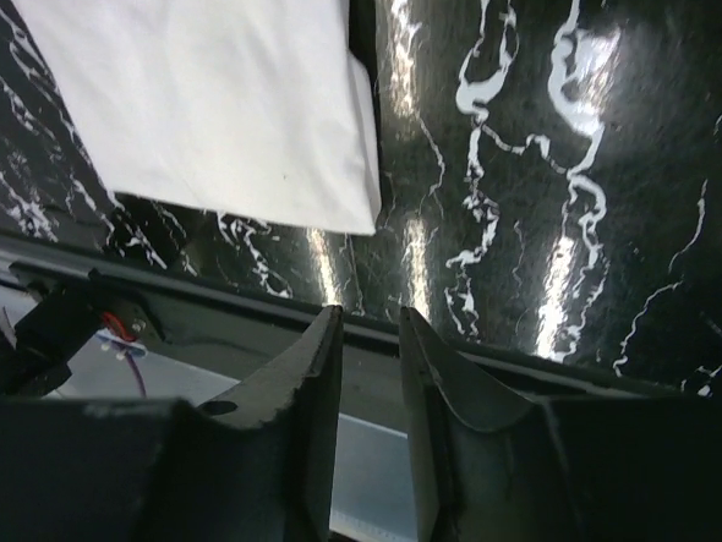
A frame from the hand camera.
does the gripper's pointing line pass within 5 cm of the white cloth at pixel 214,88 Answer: No
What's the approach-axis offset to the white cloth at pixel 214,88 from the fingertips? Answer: 133 mm
